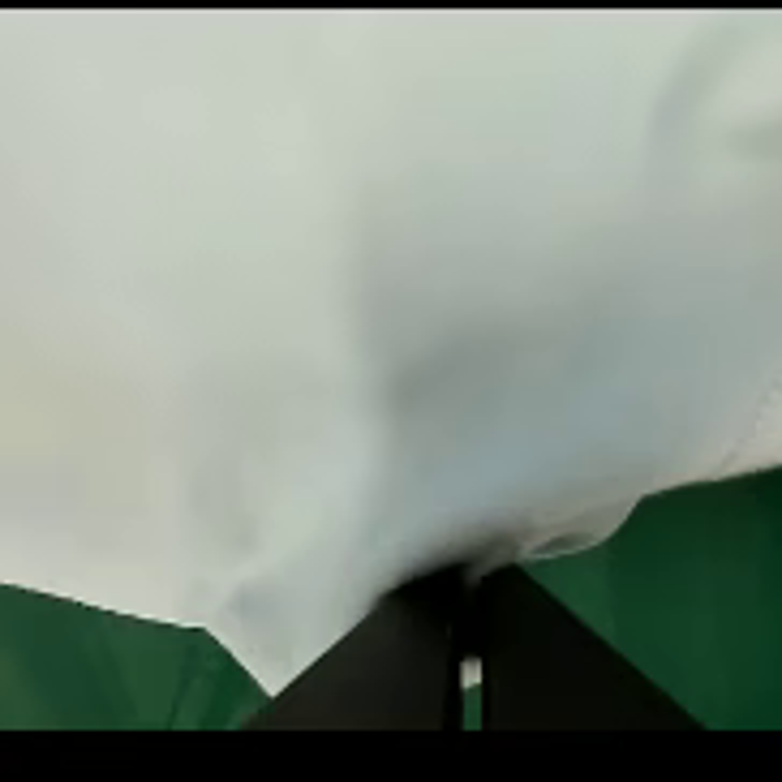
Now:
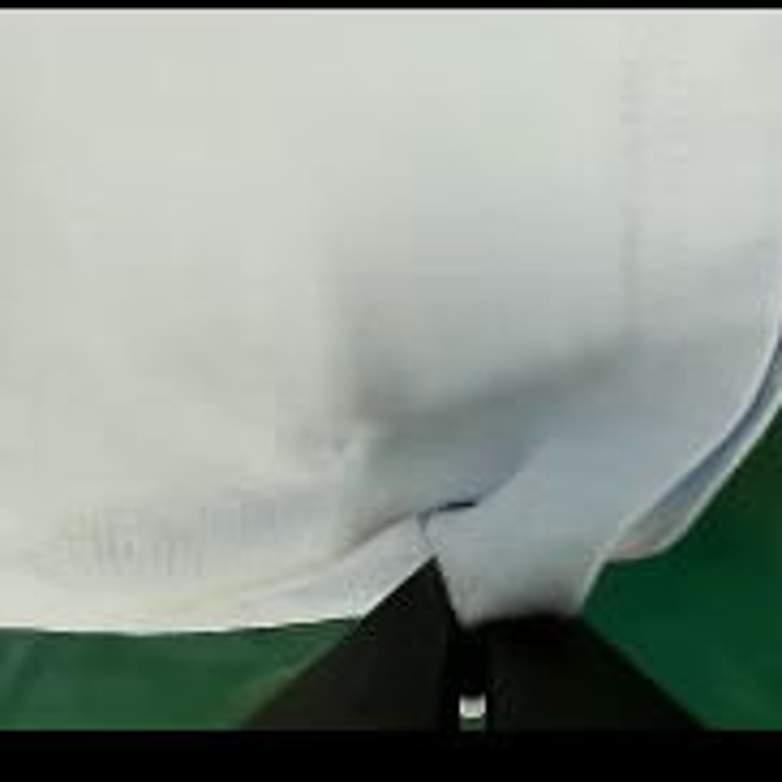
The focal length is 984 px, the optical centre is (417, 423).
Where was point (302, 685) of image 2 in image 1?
on the gripper
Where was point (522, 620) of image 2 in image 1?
on the gripper
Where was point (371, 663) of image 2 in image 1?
on the gripper
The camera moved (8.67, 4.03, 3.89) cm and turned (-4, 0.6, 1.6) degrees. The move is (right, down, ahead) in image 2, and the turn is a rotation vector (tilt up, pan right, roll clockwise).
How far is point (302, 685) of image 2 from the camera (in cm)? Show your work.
Same point in image 1: it moves with the camera, so can't triangulate
Depth by eye: about 11.4 cm
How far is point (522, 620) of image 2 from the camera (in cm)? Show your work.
Same point in image 1: it moves with the camera, so can't triangulate
Depth by eye: about 13.4 cm
